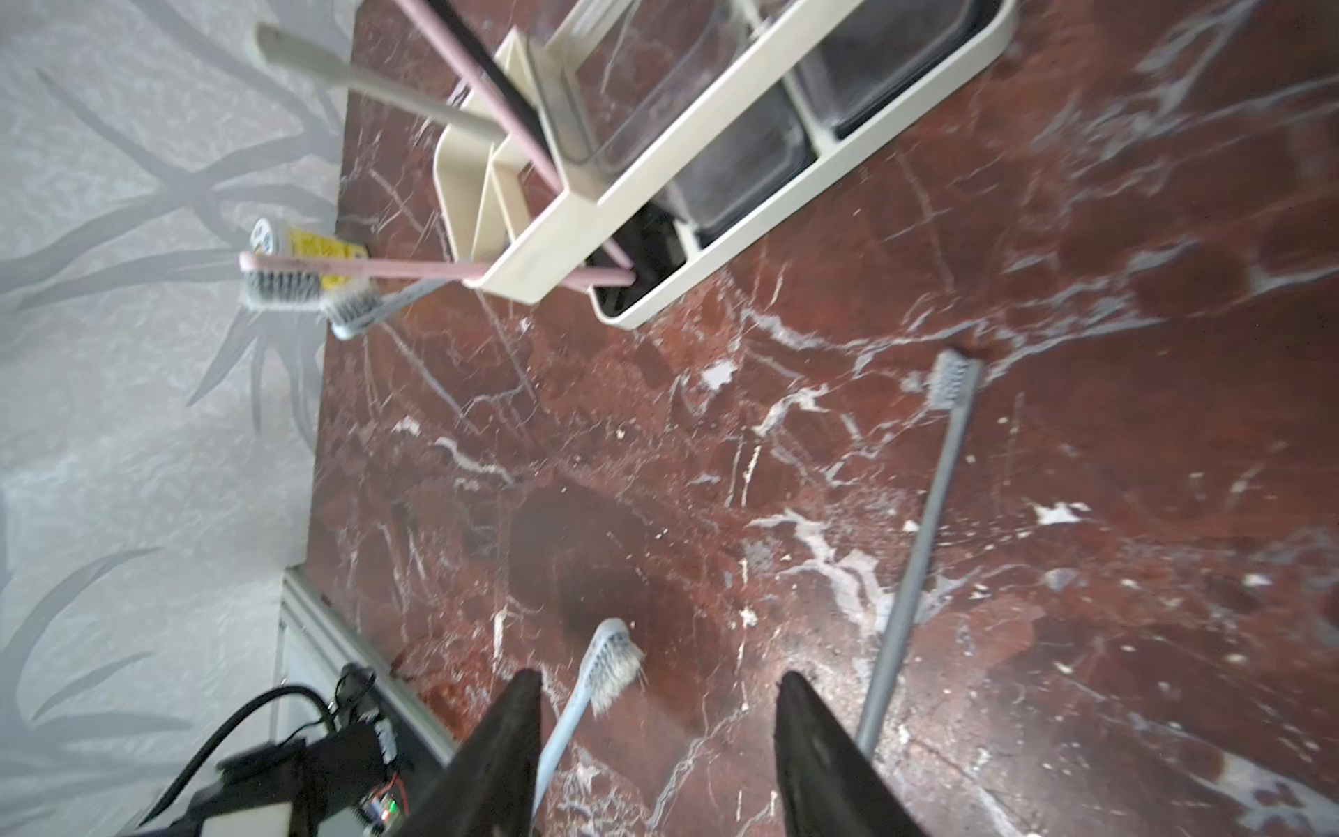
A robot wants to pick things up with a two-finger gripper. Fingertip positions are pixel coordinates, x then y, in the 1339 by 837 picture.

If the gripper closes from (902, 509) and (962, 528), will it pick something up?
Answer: Yes

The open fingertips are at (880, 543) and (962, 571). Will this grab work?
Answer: Yes

